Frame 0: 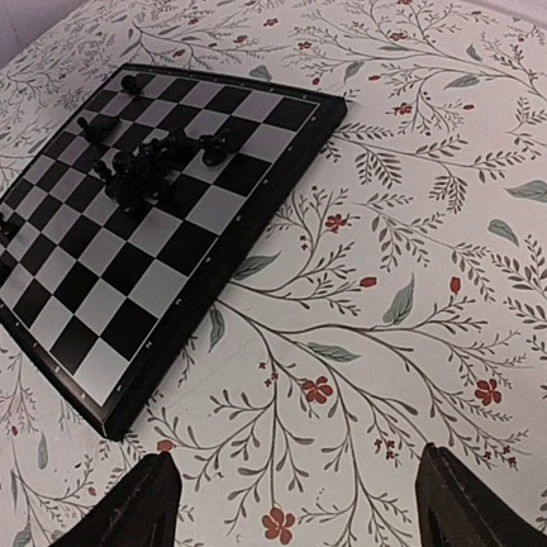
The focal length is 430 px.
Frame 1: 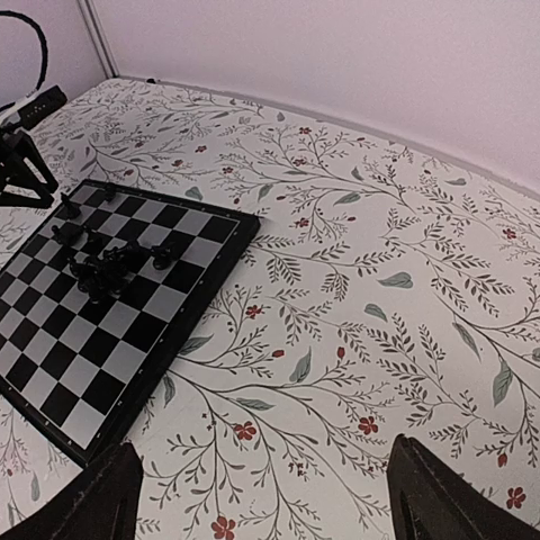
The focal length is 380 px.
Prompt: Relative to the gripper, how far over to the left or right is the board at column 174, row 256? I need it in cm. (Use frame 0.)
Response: left: 7.4 cm

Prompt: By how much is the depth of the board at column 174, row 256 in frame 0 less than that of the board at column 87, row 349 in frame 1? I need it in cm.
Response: 4.5 cm

